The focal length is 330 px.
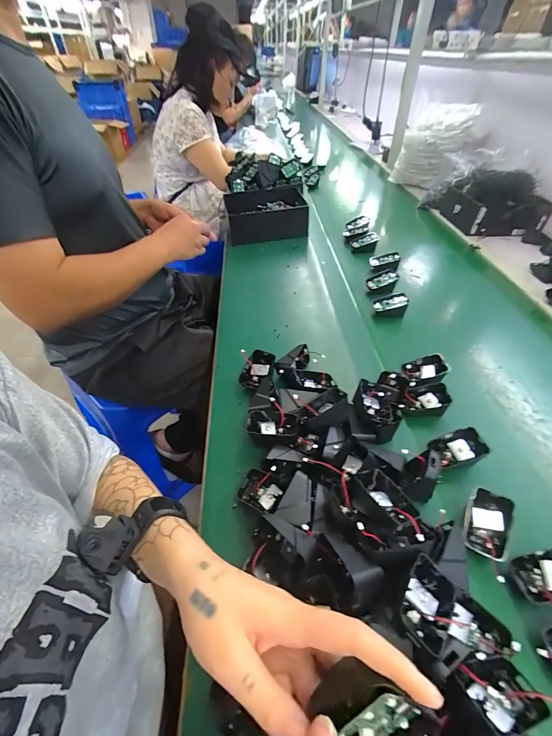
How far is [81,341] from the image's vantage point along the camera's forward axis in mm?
626

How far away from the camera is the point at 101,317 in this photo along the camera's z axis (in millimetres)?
629

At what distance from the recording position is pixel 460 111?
1174 millimetres

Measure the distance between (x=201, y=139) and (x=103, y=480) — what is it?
1.29 m

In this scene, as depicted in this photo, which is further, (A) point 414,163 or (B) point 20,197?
(A) point 414,163

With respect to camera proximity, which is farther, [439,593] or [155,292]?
[155,292]

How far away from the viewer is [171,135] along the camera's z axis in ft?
4.01

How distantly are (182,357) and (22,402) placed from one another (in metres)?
0.42

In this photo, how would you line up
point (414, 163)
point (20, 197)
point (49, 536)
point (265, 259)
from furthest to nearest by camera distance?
point (414, 163) > point (265, 259) > point (20, 197) > point (49, 536)

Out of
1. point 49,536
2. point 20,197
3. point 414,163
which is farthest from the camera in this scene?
point 414,163

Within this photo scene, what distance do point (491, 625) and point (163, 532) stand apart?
12.16 inches

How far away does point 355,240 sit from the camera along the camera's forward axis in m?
0.92

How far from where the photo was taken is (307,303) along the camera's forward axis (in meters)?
0.72

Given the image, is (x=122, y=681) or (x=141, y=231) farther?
(x=141, y=231)

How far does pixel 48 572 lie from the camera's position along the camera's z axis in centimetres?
20.5

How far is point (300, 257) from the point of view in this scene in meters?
0.88

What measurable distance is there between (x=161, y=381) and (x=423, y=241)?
1.15m

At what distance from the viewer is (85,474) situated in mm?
321

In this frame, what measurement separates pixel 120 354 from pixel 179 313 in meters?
0.17

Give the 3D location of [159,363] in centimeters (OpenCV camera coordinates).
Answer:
(-23.3, -1.0, 65.5)

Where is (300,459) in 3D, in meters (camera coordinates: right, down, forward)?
(0.030, 0.114, 0.408)

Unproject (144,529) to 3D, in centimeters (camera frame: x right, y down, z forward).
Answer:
(-11.2, 13.8, 28.0)
